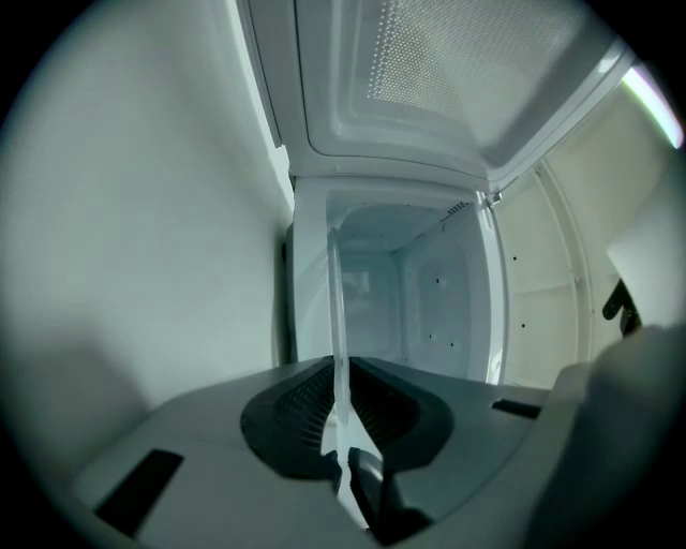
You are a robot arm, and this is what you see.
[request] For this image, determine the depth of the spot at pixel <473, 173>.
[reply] around 5 inches
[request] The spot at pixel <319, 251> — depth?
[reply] around 5 inches
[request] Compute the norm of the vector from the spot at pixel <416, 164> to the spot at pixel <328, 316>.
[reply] around 6 inches
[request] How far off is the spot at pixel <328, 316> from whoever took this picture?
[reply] around 5 inches
